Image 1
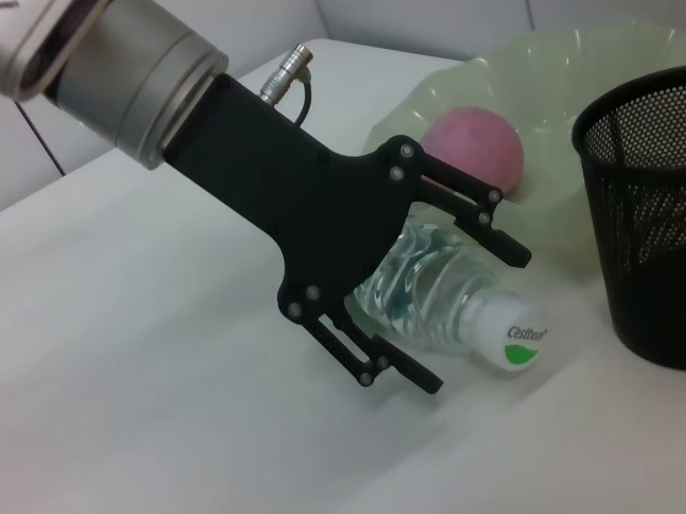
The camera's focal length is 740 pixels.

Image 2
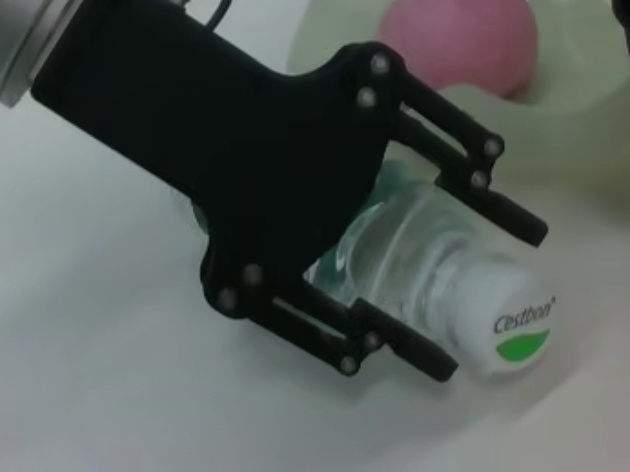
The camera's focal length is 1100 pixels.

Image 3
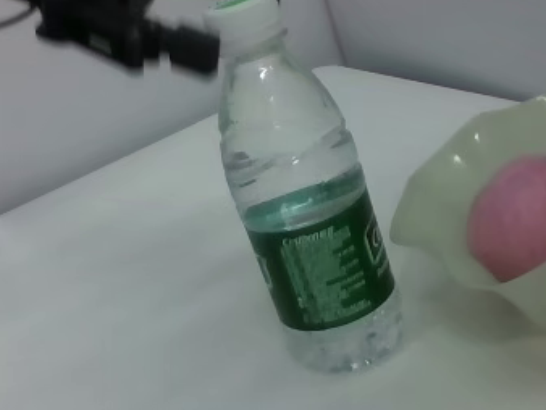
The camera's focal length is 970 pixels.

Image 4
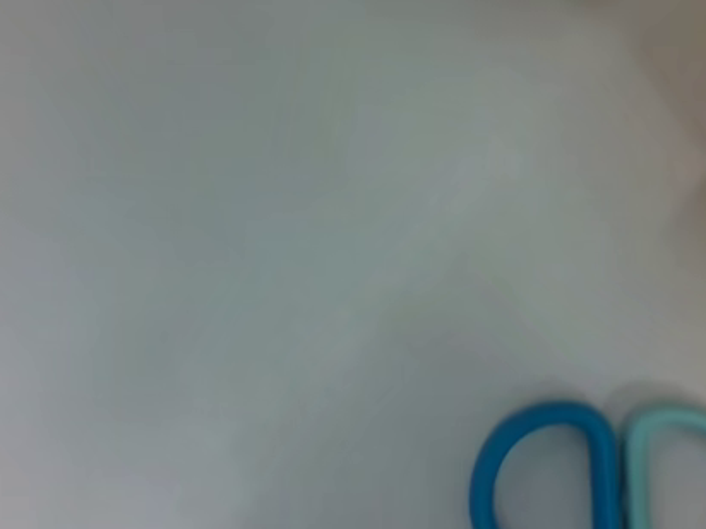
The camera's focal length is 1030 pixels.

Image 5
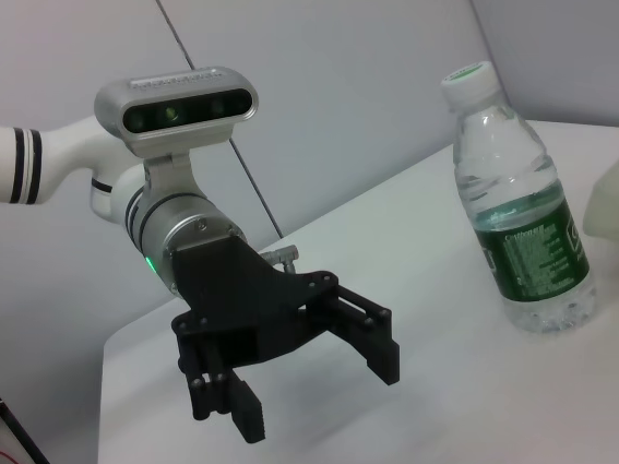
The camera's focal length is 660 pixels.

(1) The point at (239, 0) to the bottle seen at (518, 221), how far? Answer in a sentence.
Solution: The point at (239, 0) and the bottle seen at (518, 221) sit about 542 millimetres from each other.
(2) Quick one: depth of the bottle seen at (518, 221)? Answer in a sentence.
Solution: Relative to the camera, the bottle seen at (518, 221) sits at a depth of 405 millimetres.
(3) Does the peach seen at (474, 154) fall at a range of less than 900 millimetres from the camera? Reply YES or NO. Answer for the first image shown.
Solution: YES
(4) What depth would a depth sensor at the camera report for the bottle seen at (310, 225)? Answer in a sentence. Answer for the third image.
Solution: The distance between the lens and the bottle seen at (310, 225) is 426 millimetres.
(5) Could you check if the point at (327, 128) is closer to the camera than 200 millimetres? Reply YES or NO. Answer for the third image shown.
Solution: NO
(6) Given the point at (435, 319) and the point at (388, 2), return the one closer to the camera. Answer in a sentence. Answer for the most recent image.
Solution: Comparing the point at (435, 319) and the point at (388, 2), the smaller distance from the camera belongs to the point at (435, 319).
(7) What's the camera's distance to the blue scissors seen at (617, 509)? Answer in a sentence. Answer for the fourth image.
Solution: The distance from the camera to the blue scissors seen at (617, 509) comes out to 181 millimetres.
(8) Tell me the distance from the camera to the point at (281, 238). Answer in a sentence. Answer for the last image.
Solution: Looking through the camera, the point at (281, 238) is about 913 millimetres away.
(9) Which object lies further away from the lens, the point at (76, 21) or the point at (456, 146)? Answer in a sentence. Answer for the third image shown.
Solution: Measured from the camera, the farther of the point at (76, 21) and the point at (456, 146) is the point at (456, 146).
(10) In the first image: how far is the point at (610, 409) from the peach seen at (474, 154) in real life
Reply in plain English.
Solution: Straight-line distance, the peach seen at (474, 154) to the point at (610, 409): 170 millimetres.
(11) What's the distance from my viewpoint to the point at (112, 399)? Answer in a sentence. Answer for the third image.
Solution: Seen from the camera, the point at (112, 399) lies at a depth of 506 millimetres.
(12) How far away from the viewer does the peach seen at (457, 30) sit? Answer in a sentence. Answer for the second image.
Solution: The range from the camera to the peach seen at (457, 30) is 427 millimetres.
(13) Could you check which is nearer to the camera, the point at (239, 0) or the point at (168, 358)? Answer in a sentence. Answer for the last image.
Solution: Between the point at (168, 358) and the point at (239, 0), the nearer to the camera turns out to be the point at (168, 358).
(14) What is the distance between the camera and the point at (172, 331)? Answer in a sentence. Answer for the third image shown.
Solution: The point at (172, 331) sits 554 millimetres from the camera.
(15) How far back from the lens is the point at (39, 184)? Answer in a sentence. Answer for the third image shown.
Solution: The point at (39, 184) has a depth from the camera of 903 millimetres.
